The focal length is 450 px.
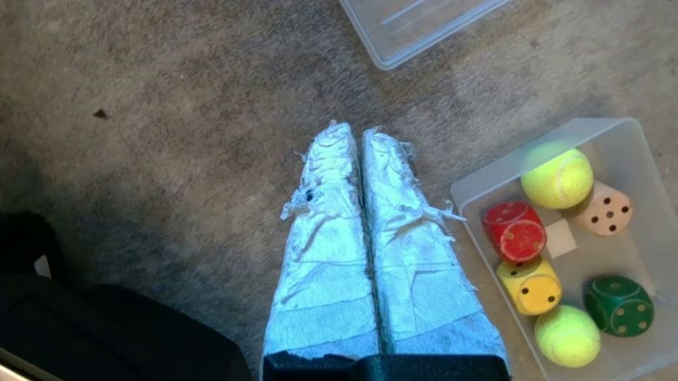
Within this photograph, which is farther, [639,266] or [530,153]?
[639,266]

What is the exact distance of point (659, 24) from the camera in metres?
0.462

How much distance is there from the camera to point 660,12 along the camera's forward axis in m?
0.458

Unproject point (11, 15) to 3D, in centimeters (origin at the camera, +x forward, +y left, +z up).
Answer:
(43.7, 33.7, 17.9)

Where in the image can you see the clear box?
[656,249]

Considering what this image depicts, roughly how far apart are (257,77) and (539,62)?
0.292 m

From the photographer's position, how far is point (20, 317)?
29.0 cm

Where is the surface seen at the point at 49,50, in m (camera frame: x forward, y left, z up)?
(0.448, 0.302, 0.146)

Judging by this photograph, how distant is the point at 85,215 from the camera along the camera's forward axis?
19.65 inches

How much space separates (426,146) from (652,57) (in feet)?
0.812

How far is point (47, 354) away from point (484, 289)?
1.448 feet

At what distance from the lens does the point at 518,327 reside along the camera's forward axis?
55.8cm

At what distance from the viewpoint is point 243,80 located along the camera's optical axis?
0.463 meters

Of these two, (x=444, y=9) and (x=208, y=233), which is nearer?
(x=444, y=9)

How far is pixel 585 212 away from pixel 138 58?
0.482 metres

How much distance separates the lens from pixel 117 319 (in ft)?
1.425

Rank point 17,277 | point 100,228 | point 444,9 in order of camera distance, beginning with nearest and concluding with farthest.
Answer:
point 17,277
point 444,9
point 100,228

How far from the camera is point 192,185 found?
1.621 feet
